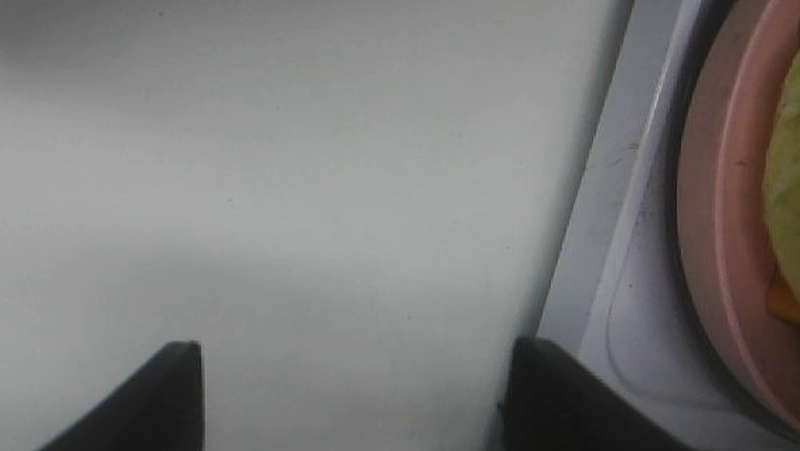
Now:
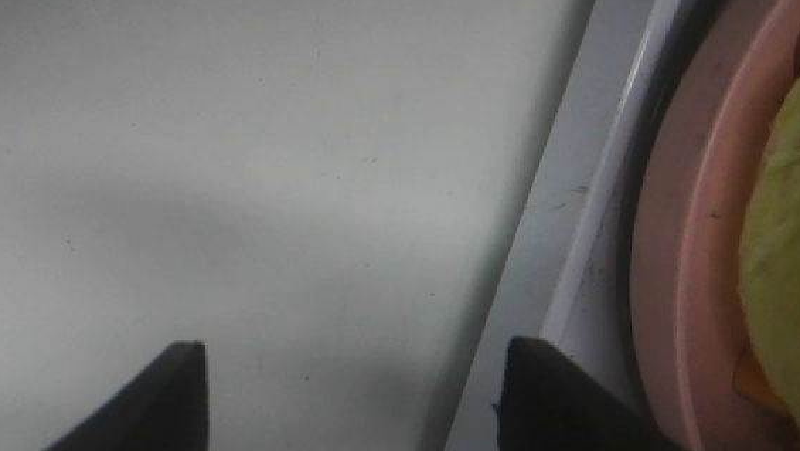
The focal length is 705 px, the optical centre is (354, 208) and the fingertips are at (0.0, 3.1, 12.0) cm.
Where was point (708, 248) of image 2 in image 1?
[738, 191]
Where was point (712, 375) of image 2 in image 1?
[748, 299]
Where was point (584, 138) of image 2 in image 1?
[633, 106]
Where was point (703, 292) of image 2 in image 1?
[736, 226]
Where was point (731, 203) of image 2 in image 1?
[754, 151]
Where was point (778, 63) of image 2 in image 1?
[785, 35]
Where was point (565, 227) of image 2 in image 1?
[621, 177]
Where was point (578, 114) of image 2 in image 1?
[627, 86]
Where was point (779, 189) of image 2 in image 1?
[792, 135]
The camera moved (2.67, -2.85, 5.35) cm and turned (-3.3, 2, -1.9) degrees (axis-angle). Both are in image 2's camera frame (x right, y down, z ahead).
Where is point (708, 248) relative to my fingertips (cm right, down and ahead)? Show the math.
Same point in image 1: (738, 191)
Lens distortion: small
With the camera's turn undone = (738, 191) rotated by (3.3, -2, 1.9) degrees = (709, 163)
Disparity in y = 163 − 248 = -85 px
Pixels from centre = 163 − 208 = -45 px
Depth = (focal length × move down − pixels from centre × move ahead) ÷ disparity = (705 × (-2.85) − (-45) × 5.35) ÷ (-85) = (-2009.25 − (-240.75)) ÷ (-85) = -1768.5 ÷ (-85) = 20.8 cm
Right of the camera = (x − centre x) × depth ÷ focal length = (708 − 354) × 20.8 ÷ 705 = 10.4 cm
Down from the camera = (y − centre y) × depth ÷ focal length = (248 − 208) × 20.8 ÷ 705 = 1.2 cm
From the fingertips = (right, down, depth) − fingertips = (10.4, 1.2, 20.8) − (0.0, 3.1, 12.0) = (10.4, -1.9, 8.8) cm
Between the fingers? no
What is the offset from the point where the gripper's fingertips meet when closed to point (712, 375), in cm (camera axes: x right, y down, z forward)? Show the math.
Same point in image 1: (748, 299)
Lens distortion: small
With the camera's turn undone = (748, 299) rotated by (3.3, -2, 1.9) degrees = (712, 269)
Disparity in y = 269 − 375 = -106 px
Pixels from centre = 269 − 208 = 61 px
Depth = (focal length × move down − pixels from centre × move ahead) ÷ disparity = (705 × (-2.85) − 61 × 5.35) ÷ (-106) = (-2009.25 − 326.35) ÷ (-106) = -2335.6 ÷ (-106) = 22.0 cm
Right of the camera ≈ 11.0 cm
Down from the camera ≈ 5.1 cm
From the fingertips = (right, down, depth) − fingertips = (11.0, 5.1, 22.0) − (0.0, 3.1, 12.0) = (11.0, 2.0, 10.0) cm
Between the fingers? no
